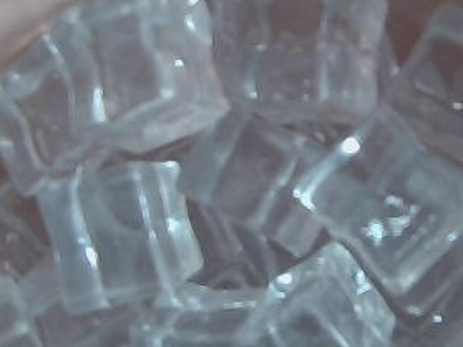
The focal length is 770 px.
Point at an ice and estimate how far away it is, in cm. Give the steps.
Position in the image: (301, 30)
Edges: (217, 43), (379, 47)
Size in the image = sqrt((379 - 217)^2 + (47 - 43)^2) = 162 px
True size ≈ 2.9 cm
Distance from the camera = focal length * true size / size in the image = 770 * 2.9 / 162 = 13.8 cm
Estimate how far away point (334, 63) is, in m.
0.13
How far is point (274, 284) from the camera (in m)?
0.15
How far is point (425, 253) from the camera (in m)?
0.14
